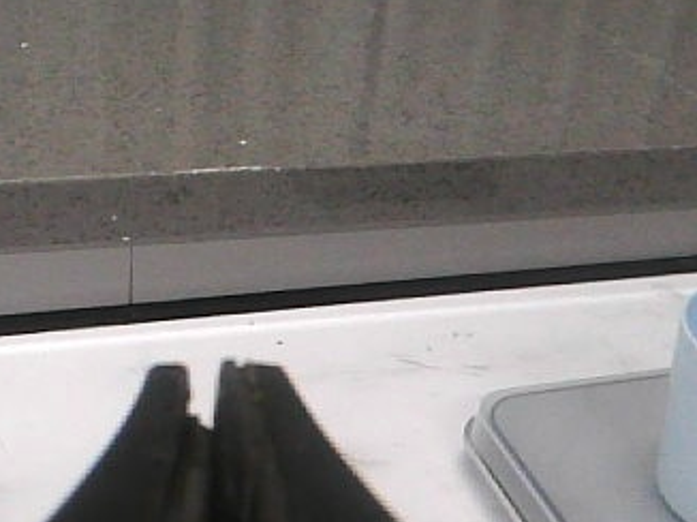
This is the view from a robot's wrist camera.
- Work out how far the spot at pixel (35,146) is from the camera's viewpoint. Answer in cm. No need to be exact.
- 54 centimetres
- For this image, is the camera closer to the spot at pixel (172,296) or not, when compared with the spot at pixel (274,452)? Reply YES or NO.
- NO
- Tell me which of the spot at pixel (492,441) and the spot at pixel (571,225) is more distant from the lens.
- the spot at pixel (571,225)
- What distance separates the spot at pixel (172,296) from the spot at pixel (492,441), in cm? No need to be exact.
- 20 centimetres
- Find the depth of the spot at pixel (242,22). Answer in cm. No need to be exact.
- 74 centimetres
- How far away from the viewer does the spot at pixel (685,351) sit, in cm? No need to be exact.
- 41 centimetres
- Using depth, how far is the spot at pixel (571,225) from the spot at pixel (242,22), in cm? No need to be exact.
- 27 centimetres
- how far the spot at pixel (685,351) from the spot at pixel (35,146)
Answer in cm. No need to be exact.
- 33 centimetres
